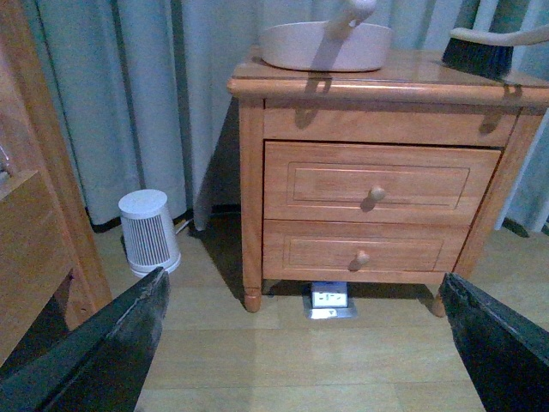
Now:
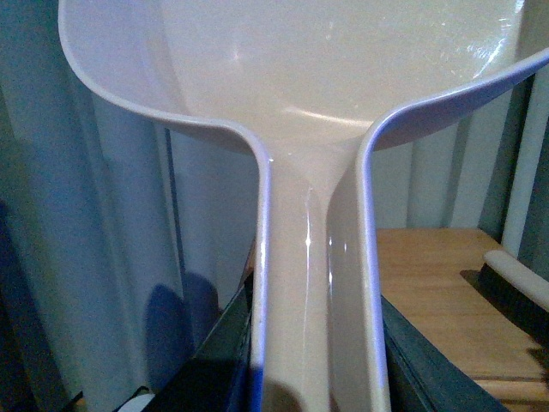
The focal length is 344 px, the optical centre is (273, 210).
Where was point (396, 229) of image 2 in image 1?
hidden
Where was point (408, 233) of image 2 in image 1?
hidden
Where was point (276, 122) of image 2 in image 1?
out of view
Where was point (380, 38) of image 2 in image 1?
out of view
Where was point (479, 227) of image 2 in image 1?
hidden
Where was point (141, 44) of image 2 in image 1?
out of view
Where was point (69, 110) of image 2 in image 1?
out of view
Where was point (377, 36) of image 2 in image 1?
out of view
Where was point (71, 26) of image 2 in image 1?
out of view
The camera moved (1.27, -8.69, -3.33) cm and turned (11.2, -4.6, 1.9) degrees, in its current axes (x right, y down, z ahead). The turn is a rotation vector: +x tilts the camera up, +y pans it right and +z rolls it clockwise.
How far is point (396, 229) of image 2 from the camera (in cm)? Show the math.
In image 1: hidden, so can't triangulate
Depth ≈ 76.8 cm
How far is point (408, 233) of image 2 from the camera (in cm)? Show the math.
In image 1: hidden, so can't triangulate
Depth ≈ 74.3 cm
